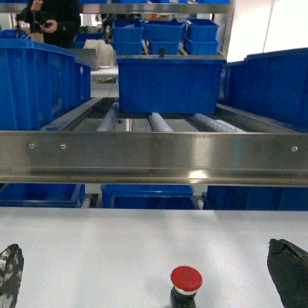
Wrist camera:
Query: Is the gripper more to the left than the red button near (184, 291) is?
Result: Yes
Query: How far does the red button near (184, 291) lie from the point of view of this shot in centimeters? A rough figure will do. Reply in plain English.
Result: About 36 cm from the camera.
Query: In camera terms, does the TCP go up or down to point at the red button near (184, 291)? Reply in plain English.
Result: Down, in its own frame.
